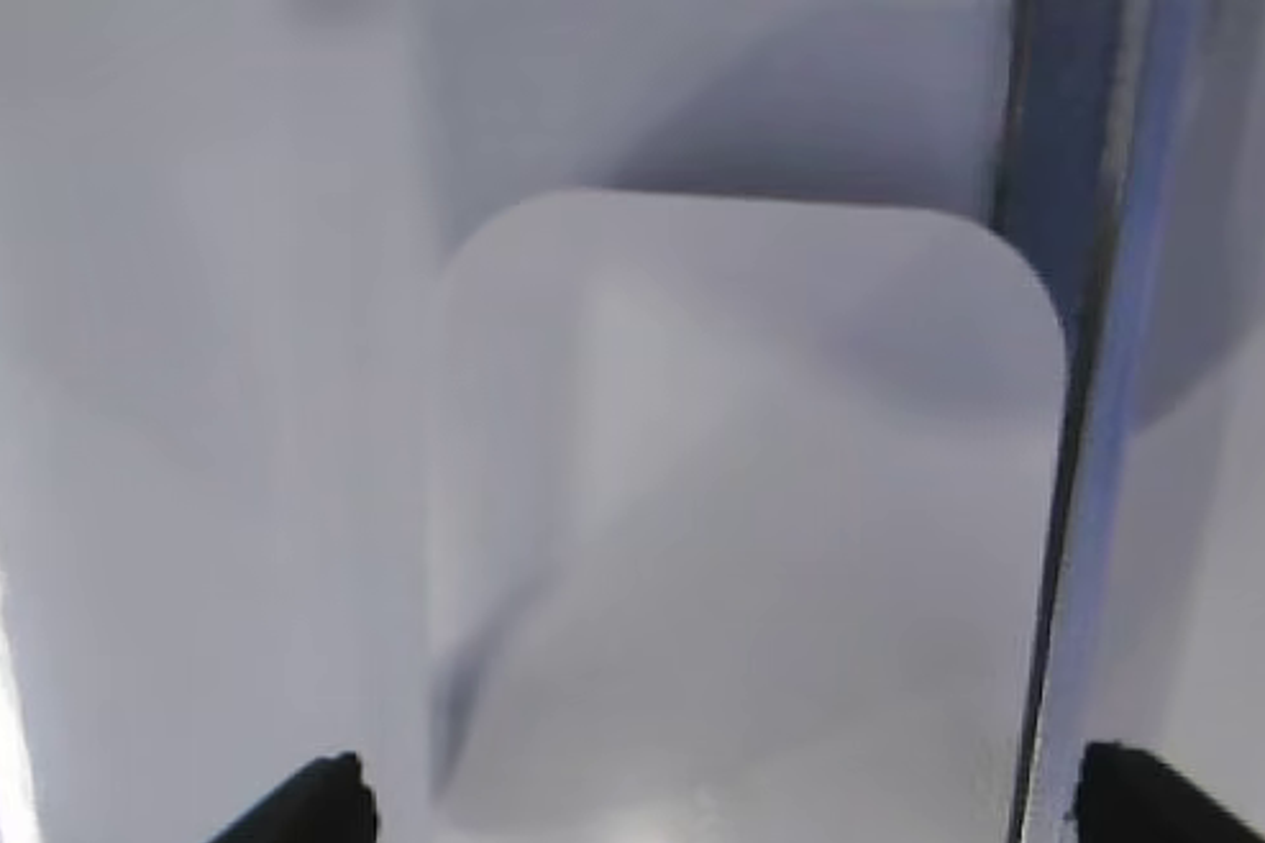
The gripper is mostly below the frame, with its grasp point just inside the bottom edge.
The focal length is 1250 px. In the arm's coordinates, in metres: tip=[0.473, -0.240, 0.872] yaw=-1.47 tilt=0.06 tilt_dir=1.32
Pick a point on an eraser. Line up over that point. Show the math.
Eraser: pixel (738, 693)
Where the gripper would land: (722, 769)
Error right in the picture ≈ 0.002 m
Error up in the picture ≈ 0.008 m
Picture right, in the arm's axes = (cos(yaw), sin(yaw)) = (cos(-1.47), sin(-1.47)) = (0.101, -0.995)
Picture up, in the arm's axes = (-sin(yaw), cos(yaw)) = (0.995, 0.101)
Move = error right · picture right + error up · picture up = 0.002 · (0.101, -0.995) + 0.008 · (0.995, 0.101) = (0.008, -0.001) m
Goal = tip + move = (0.473, -0.240) + (0.008, -0.001) = (0.481, -0.241) m
Distance to move = √(0.008² + (-0.001)²) = 0.008 m
Lined up before the move (within 0.02 m)? 0.008 < 0.02, so yes
